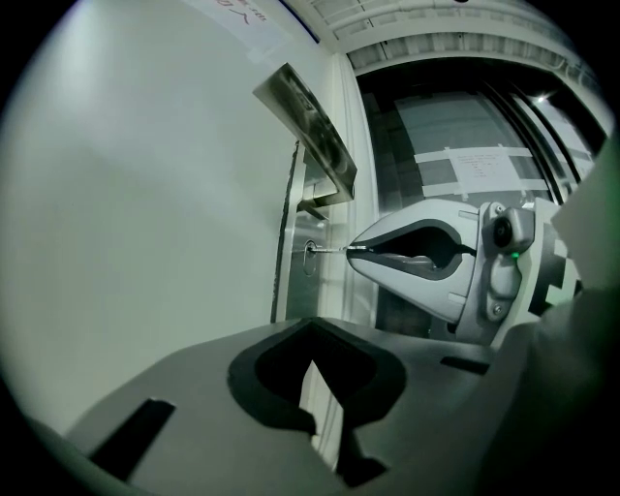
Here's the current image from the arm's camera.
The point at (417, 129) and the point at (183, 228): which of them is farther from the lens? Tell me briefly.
That's the point at (417, 129).

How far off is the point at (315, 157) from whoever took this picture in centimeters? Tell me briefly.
The point at (315, 157) sits about 9.9 centimetres away.

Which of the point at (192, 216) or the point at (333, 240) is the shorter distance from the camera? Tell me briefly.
The point at (192, 216) is closer.

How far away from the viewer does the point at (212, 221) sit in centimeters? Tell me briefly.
The point at (212, 221) sits about 8.8 centimetres away.

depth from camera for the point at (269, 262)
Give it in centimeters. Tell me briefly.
Close to 12.8 centimetres.

